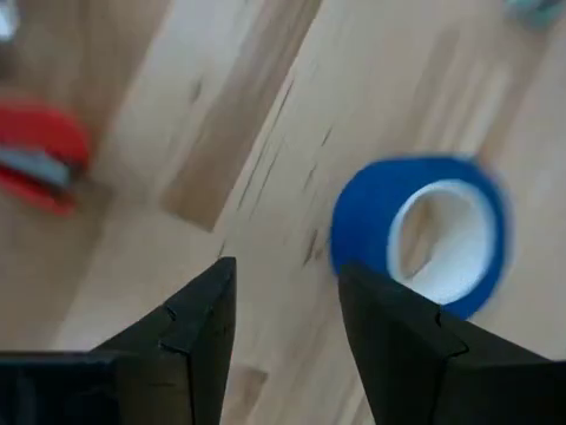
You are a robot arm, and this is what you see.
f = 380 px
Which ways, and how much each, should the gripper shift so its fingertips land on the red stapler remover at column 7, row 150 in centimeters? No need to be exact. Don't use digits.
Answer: left: eight centimetres; up: four centimetres; forward: zero centimetres
